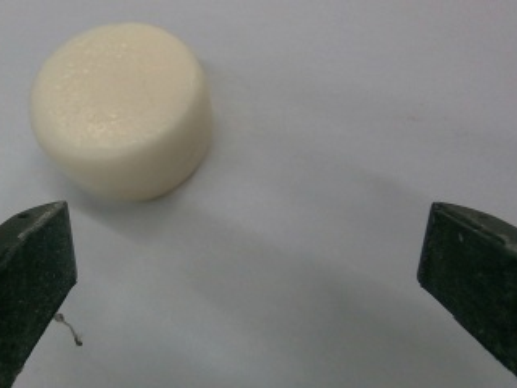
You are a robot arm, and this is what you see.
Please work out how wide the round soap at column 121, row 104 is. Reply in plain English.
To fit around the round soap at column 121, row 104, the fingers should spread 0.06 m.

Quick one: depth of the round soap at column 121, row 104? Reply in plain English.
The round soap at column 121, row 104 sits 0.12 m from the camera.

